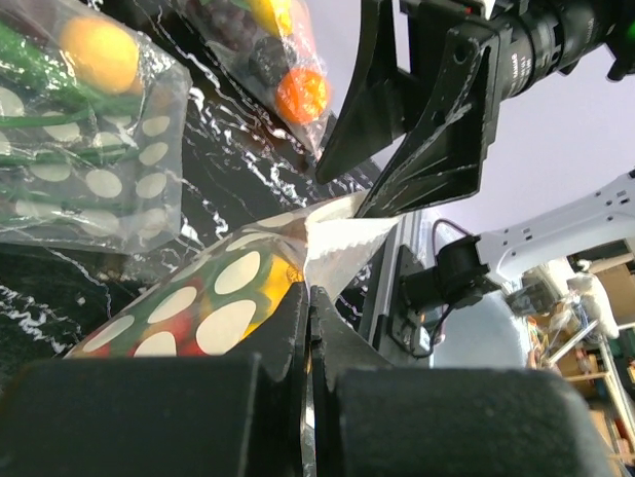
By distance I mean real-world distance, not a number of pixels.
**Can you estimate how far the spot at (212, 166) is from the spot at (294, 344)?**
Around 39.8 centimeters

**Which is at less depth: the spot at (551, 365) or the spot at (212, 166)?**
The spot at (212, 166)

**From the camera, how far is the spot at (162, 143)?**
Around 39.0 centimeters

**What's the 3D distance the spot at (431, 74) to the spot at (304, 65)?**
Around 33.3 centimeters

